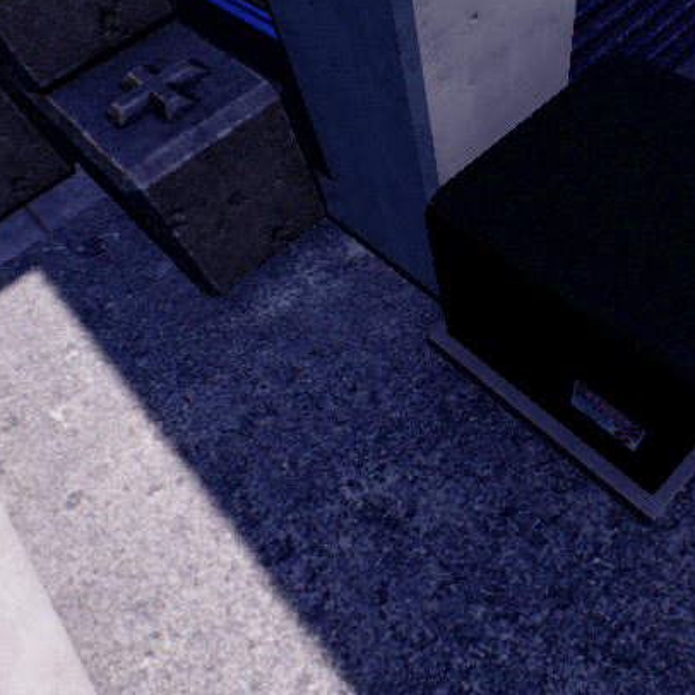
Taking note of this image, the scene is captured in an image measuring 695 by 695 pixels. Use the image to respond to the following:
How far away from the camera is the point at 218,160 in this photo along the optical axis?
3017mm

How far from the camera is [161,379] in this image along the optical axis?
141 inches

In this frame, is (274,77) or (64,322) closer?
(274,77)

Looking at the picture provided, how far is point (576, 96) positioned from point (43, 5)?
2710 mm

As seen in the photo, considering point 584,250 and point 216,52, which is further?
point 216,52

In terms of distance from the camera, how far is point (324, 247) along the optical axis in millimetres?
3830

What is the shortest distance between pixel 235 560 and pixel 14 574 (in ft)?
4.35

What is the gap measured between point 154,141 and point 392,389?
1758 mm

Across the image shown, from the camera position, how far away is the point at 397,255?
335cm

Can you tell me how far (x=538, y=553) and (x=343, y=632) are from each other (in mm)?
982

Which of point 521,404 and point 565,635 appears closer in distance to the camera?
point 565,635

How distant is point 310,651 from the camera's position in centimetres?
252

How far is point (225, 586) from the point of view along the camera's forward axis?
9.17 feet

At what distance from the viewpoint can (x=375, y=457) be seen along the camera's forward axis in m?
2.93

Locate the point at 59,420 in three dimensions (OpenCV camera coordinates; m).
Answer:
(-1.73, 0.46, 3.62)

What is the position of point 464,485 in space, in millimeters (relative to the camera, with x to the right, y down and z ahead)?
(609, 709, 2722)

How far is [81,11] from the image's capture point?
10.5ft

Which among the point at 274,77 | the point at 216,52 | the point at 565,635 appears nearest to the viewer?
the point at 565,635

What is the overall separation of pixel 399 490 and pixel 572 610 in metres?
0.99

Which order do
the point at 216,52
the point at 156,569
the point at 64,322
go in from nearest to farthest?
1. the point at 156,569
2. the point at 216,52
3. the point at 64,322

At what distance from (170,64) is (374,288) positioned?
1.68 metres

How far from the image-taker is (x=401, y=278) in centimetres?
352

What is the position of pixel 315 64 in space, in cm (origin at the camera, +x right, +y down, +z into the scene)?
(-12, -128, 258)
